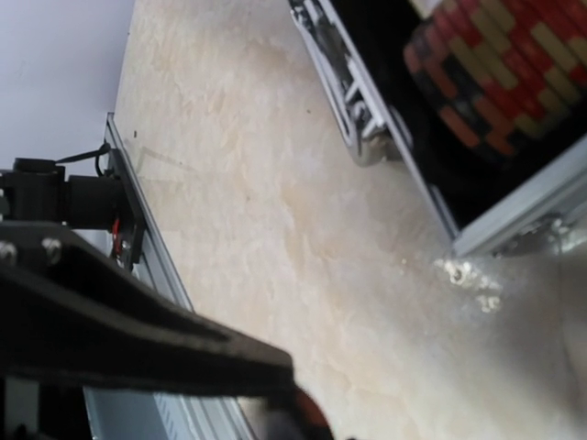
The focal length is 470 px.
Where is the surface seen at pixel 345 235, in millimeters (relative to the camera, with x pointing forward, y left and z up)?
(186, -23, -6)

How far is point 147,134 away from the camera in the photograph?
18.45 inches

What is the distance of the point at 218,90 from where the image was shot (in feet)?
1.00

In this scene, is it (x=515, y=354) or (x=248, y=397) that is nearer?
(x=248, y=397)

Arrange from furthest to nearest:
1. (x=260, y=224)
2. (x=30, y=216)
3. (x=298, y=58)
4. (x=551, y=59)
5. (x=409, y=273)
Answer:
(x=30, y=216) > (x=260, y=224) > (x=298, y=58) > (x=409, y=273) > (x=551, y=59)

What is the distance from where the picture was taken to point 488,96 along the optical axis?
0.09 meters

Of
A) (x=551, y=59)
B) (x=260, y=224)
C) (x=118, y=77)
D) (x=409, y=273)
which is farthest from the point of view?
(x=118, y=77)

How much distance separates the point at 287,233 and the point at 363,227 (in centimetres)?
5.6

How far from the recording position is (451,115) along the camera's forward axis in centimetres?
9.1

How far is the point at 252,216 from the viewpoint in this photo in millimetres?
256

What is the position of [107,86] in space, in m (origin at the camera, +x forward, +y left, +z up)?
(0.647, 0.266, 0.196)

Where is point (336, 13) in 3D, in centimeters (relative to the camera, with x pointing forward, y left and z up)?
(13.5, -1.4, 6.3)

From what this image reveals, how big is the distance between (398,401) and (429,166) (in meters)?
0.09

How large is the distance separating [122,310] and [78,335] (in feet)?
0.10

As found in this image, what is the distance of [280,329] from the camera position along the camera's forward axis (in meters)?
0.23

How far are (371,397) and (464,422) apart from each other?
4.3cm

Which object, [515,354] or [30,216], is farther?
[30,216]

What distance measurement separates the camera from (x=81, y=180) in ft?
1.63

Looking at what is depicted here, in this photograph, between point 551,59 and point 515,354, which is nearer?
point 551,59

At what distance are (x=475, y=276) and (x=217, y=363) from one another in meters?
0.08

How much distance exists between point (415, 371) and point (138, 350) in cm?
10.3

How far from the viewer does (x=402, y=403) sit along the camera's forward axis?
6.09 inches

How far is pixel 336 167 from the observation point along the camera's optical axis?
7.57 inches
